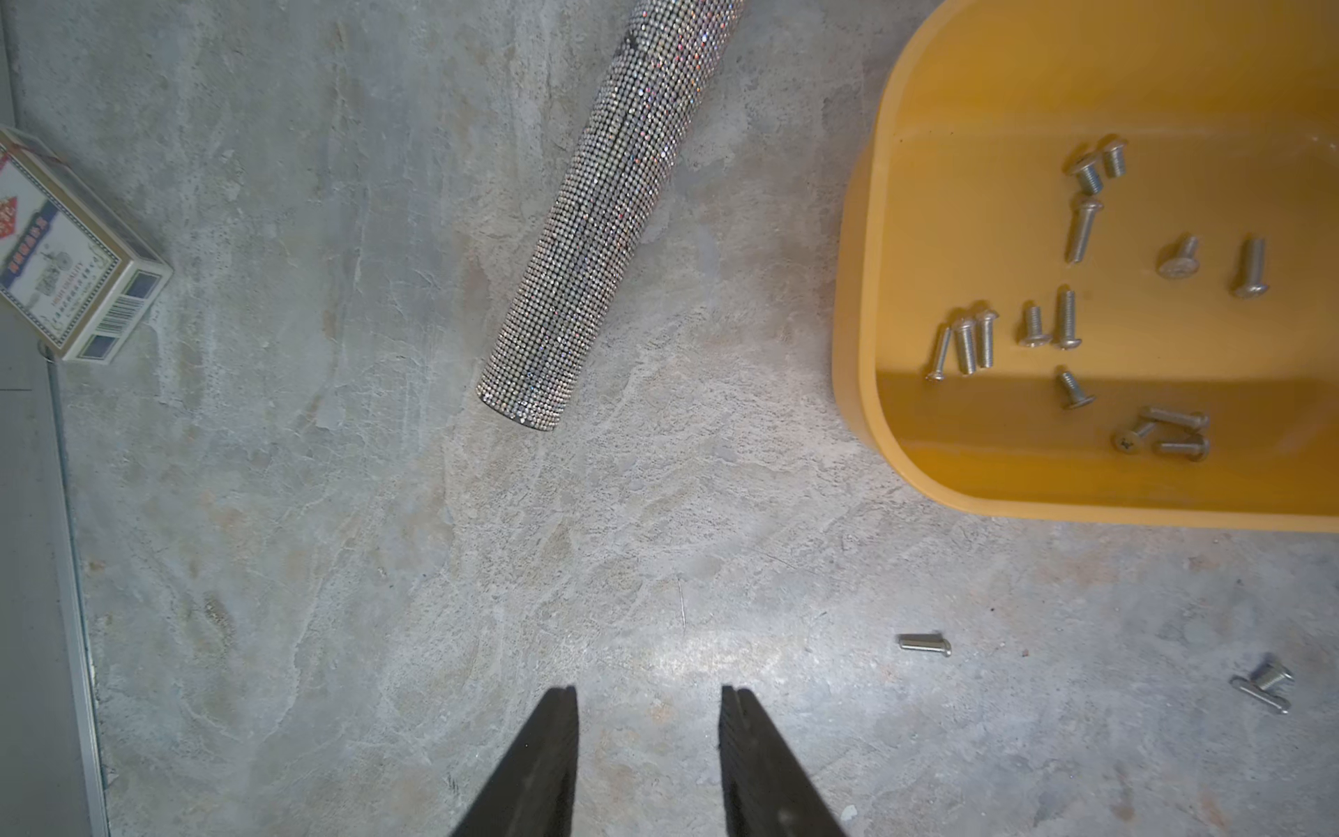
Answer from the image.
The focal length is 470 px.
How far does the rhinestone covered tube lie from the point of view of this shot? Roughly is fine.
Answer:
17 cm.
